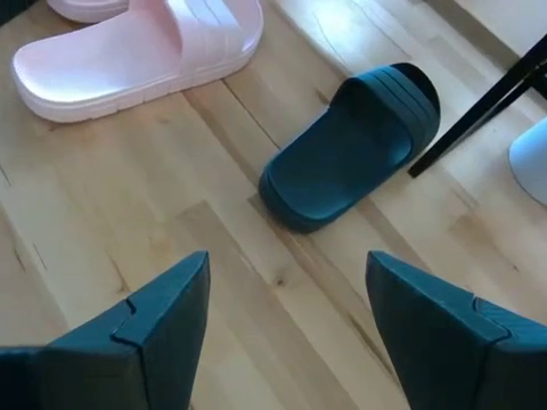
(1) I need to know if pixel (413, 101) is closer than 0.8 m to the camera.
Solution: yes
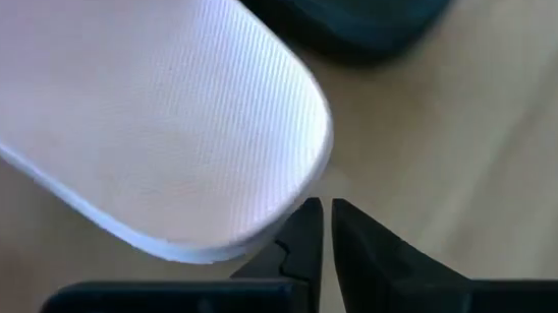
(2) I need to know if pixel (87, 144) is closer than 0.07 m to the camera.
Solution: no
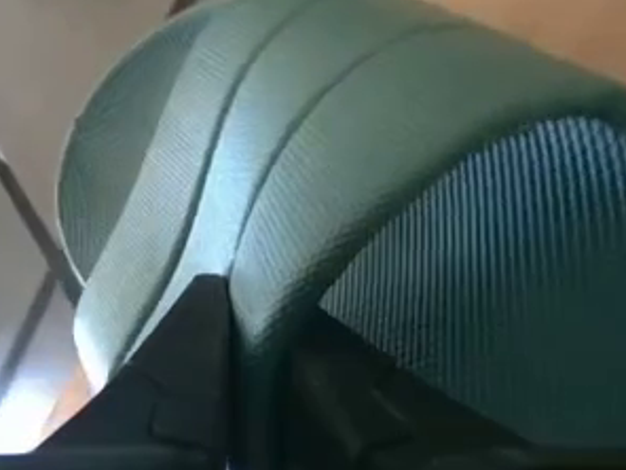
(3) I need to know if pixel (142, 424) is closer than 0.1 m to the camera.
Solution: yes
